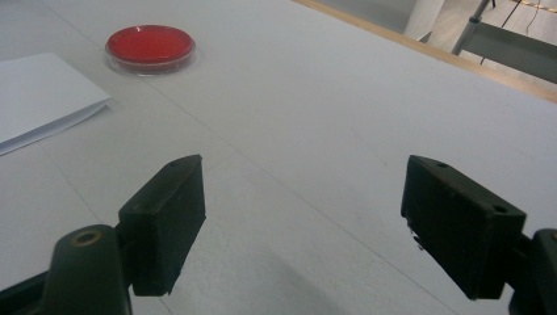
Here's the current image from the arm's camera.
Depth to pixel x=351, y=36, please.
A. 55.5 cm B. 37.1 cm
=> B
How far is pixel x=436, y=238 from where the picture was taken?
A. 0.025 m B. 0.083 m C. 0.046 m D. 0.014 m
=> B
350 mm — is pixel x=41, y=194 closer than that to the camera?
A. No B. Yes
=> B
